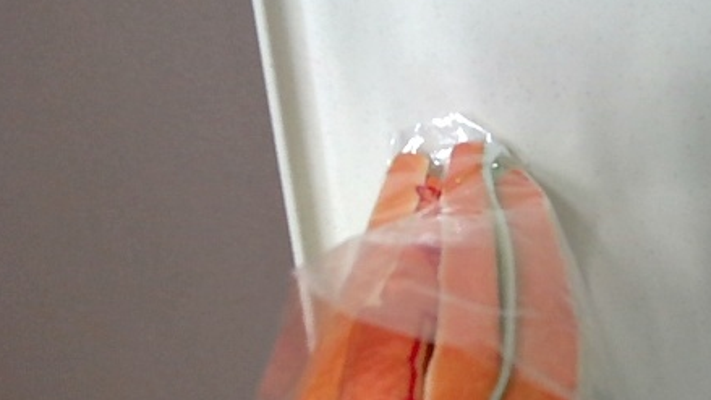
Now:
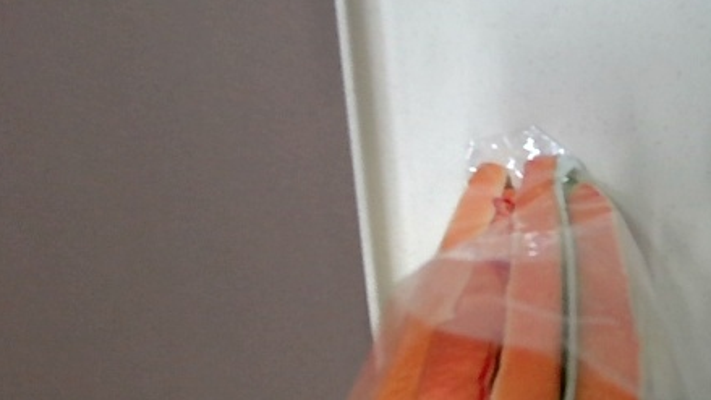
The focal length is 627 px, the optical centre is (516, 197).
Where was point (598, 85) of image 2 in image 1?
[519, 53]
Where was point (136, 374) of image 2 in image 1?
[67, 365]
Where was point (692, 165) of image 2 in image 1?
[614, 131]
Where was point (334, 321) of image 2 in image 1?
[267, 301]
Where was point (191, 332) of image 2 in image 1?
[122, 319]
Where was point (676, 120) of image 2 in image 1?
[597, 87]
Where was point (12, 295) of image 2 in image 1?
out of view
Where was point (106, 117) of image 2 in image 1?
[17, 101]
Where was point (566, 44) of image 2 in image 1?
[485, 13]
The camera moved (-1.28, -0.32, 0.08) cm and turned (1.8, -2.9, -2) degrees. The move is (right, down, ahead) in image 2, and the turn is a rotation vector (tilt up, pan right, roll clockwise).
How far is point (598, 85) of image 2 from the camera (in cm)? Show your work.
Same point in image 1: (519, 53)
Lens distortion: small
With the camera's turn undone = (519, 53) rotated by (-1.8, 2.9, 2) degrees = (555, 74)
Parallax in x = 555 - 598 = -43 px
Pixels from centre = 555 - 516 = 39 px
Depth = (focal length · move right - pixels from centre · move ahead) / parallax = (627 · (-1.28) - 39 · 0.08) / (-43) = (-802.56 - 3.12) / (-43) = -805.68 / (-43) = 18.7 cm
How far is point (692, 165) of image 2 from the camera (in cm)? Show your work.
Same point in image 1: (614, 131)
Lens distortion: small
With the camera's turn undone = (614, 131) rotated by (-1.8, 2.9, 2) degrees = (648, 154)
Parallax in x = 648 - 692 = -44 px
Pixels from centre = 648 - 516 = 132 px
Depth = (focal length · move right - pixels from centre · move ahead) / parallax = (627 · (-1.28) - 132 · 0.08) / (-44) = (-802.56 - 10.56) / (-44) = -813.12 / (-44) = 18.5 cm
